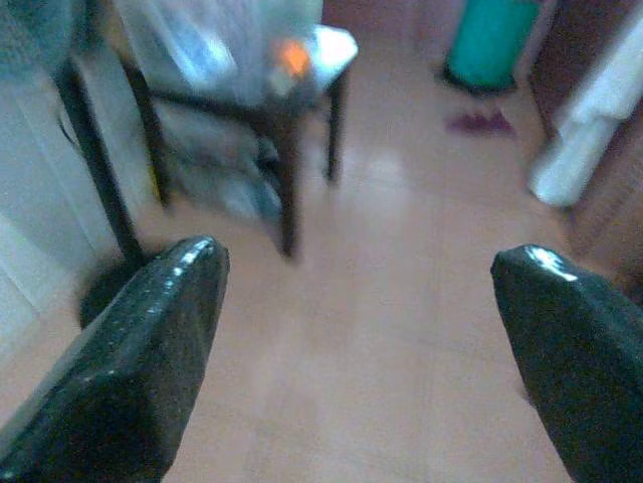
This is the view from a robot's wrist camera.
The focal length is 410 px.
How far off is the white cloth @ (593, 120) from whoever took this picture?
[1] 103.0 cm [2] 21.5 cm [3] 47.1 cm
[1] 103.0 cm
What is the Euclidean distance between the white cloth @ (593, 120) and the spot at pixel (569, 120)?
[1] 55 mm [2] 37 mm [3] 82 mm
[1] 55 mm
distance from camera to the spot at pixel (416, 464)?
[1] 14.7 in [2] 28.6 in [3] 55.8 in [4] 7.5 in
[2] 28.6 in
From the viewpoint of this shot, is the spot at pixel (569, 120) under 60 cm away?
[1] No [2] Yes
[1] No
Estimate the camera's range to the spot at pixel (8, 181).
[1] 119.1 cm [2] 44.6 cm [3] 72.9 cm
[3] 72.9 cm
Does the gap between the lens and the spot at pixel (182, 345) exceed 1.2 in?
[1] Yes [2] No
[1] Yes
